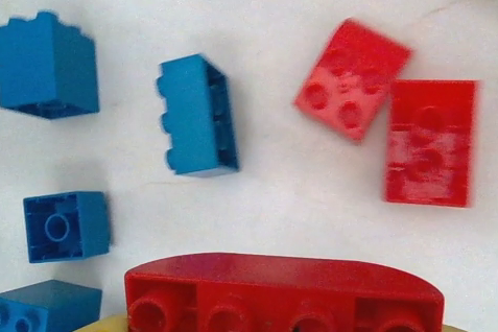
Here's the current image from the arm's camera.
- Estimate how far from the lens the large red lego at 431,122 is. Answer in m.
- approximately 0.16 m
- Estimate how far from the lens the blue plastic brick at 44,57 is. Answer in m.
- approximately 0.18 m
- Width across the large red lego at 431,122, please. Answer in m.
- approximately 0.03 m
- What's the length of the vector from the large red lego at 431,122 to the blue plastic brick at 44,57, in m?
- approximately 0.17 m
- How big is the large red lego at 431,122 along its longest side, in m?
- approximately 0.05 m
